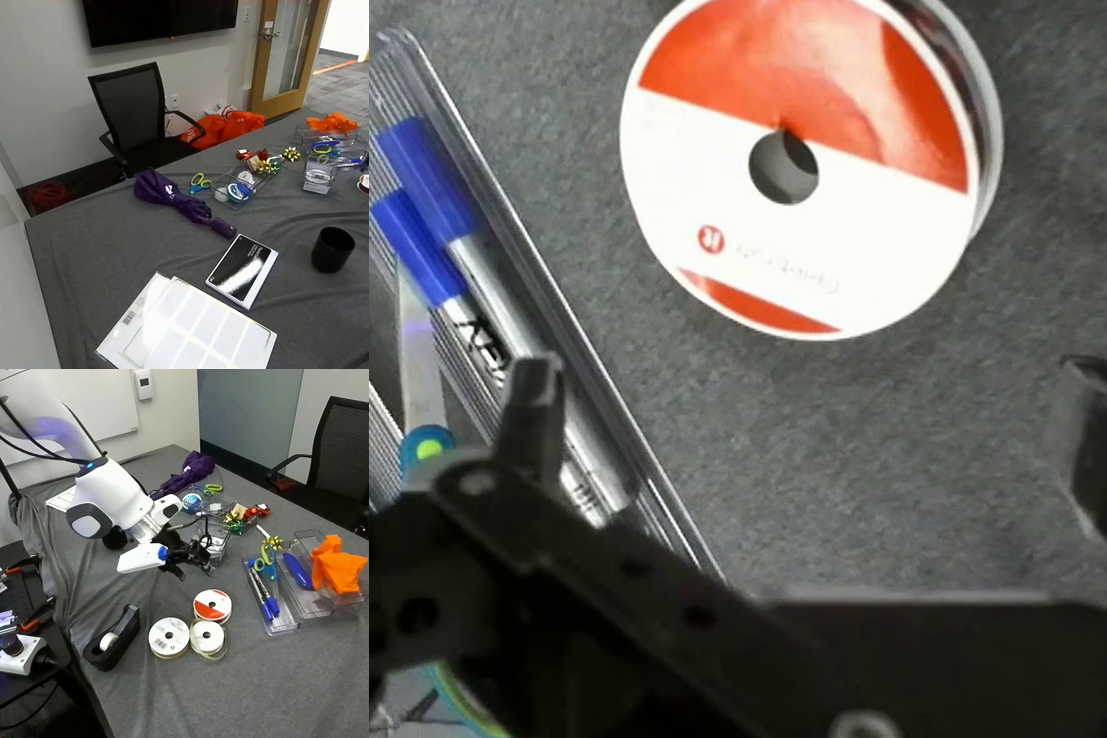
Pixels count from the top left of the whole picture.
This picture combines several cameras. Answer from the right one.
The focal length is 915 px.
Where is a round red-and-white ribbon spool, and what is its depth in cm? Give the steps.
Pixel: (840, 193)
Edge pixels: (620, 155), (1002, 155)
Size in the image = 1002 - 620 = 382 px
Real size ~ 10.4 cm
Depth = focal length * real size / size in the image = 915 * 10.4 / 382 = 24.9 cm
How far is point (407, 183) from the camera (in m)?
0.326
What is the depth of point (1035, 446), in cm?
26.7
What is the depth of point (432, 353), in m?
0.355
